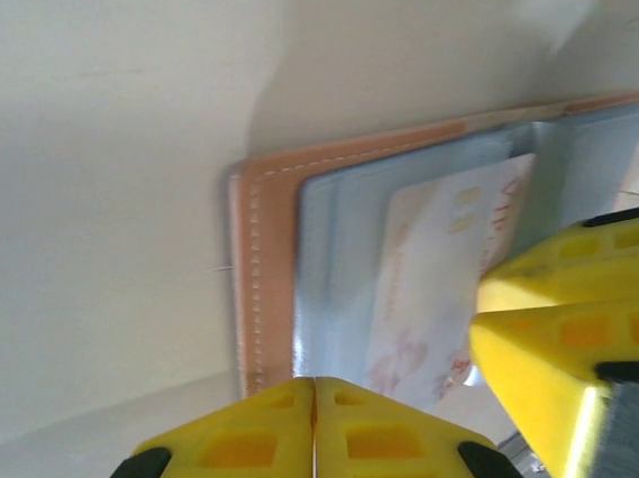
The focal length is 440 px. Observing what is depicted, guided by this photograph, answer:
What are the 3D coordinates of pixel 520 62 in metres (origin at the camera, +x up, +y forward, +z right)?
(0.044, 0.111, 0.050)

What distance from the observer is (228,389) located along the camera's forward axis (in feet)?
0.336

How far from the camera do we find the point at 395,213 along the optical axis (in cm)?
9.9

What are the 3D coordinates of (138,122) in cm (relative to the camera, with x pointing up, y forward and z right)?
(1.7, 6.5, -2.7)

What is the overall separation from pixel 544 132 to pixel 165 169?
0.104 metres

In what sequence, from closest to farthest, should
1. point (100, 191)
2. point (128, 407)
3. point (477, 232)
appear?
point (100, 191) < point (128, 407) < point (477, 232)

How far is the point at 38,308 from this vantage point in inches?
2.69

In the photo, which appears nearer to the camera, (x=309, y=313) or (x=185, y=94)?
(x=185, y=94)

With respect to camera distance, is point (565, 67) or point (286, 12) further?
point (565, 67)

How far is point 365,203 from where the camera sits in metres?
0.092

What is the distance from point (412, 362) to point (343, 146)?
0.244 feet

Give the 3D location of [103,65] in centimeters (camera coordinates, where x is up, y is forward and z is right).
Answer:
(2.4, 5.9, -3.0)

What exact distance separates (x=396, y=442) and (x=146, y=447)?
0.039m

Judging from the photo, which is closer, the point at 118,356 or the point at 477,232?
the point at 118,356

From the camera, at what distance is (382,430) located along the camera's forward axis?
0.234 feet

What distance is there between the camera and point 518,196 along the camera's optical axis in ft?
0.425

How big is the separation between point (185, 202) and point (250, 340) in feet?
0.111

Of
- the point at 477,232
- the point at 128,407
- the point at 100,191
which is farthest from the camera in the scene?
the point at 477,232

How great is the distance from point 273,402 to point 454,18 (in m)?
0.085

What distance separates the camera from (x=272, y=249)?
0.278 feet

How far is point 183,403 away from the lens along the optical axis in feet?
0.315

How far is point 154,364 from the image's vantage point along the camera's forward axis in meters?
0.087

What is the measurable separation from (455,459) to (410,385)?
0.078 meters
